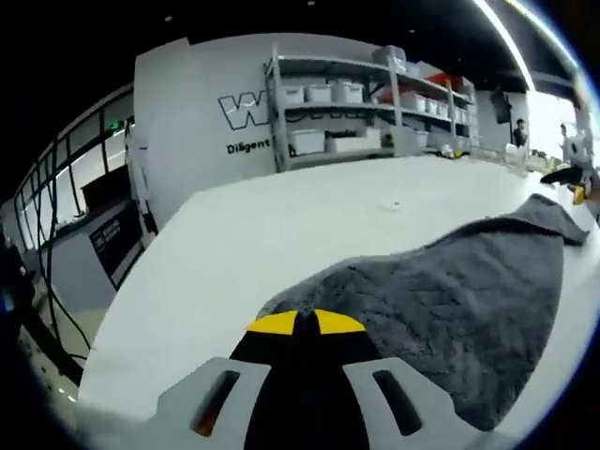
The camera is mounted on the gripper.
Checking: how far is the grey wall at (201,141) from my camera right now, in centimetres? Leave out the unit.
=> 200.6
Checking: how far is the white desk at (281,225) from my camera right now, in centimetres? Leave out the unit.
=> 32.2
Checking: how far is the spot at pixel (142,146) from my camera right now, in centimetres? Leave out the unit.
=> 156.4
Checking: how far is the spot at pixel (178,203) from my camera right now, in centimetres? Leave out the unit.
=> 208.6
Checking: how far is the spot at pixel (197,204) from my camera right now, in centimetres? Leave out the unit.
=> 55.4
Checking: how far is the spot at pixel (306,201) from my camera right now, in centimetres? Leave out the unit.
=> 42.6
